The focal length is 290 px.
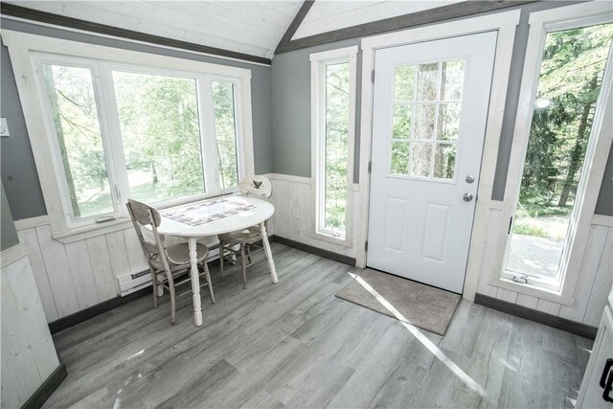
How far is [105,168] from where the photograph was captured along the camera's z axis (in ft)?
7.50

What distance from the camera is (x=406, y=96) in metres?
2.46

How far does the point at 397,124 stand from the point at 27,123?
104 inches

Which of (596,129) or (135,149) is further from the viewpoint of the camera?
(135,149)

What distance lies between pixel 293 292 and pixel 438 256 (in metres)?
1.31

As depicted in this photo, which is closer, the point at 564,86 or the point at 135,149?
the point at 564,86

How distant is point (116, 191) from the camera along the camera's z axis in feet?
7.70

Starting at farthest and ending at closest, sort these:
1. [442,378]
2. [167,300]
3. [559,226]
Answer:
1. [167,300]
2. [559,226]
3. [442,378]

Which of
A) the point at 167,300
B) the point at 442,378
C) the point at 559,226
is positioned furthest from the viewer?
the point at 167,300

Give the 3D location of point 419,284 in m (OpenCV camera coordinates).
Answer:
(1.03, 0.74, 2.69)

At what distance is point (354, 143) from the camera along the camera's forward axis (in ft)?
9.21

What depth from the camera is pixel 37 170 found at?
1.92 metres

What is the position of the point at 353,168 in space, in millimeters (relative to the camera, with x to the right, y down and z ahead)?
(465, -357, 2879)

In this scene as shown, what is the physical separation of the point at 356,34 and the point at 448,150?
1290mm

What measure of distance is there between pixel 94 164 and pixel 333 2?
242 cm

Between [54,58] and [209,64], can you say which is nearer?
[54,58]

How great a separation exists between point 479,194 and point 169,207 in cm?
261

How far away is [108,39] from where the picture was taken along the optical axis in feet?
6.99

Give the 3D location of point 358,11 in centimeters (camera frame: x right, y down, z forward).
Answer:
(45, -167, 253)

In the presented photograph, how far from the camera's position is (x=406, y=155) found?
2566 millimetres

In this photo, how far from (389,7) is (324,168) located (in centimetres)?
152

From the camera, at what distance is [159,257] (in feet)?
7.36

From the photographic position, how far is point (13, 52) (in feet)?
5.73
